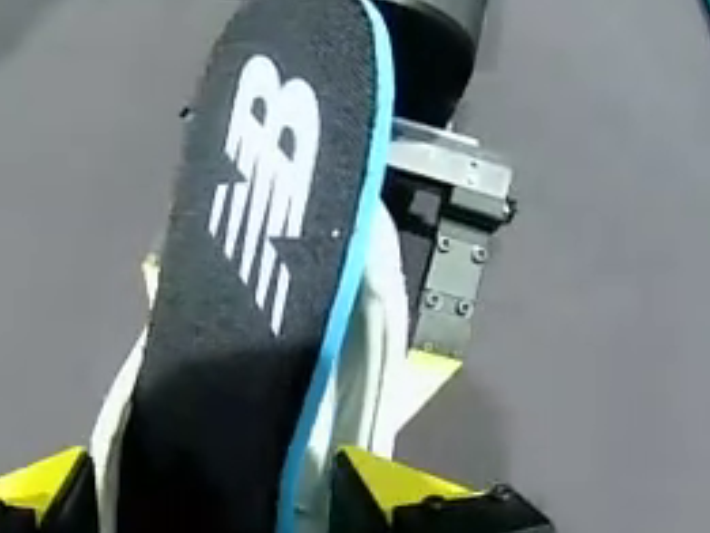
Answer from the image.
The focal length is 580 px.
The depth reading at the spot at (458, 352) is 20.3 cm.
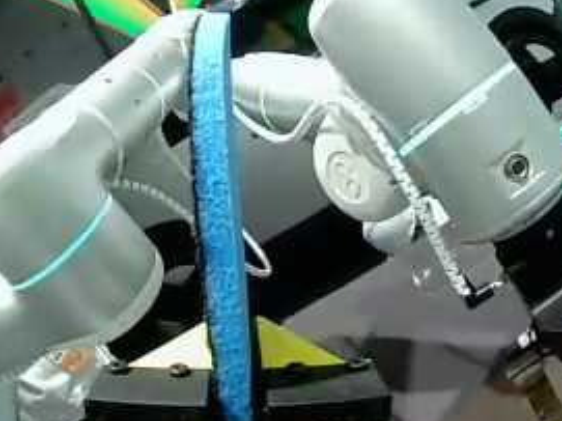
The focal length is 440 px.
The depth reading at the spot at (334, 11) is 23.8 cm.
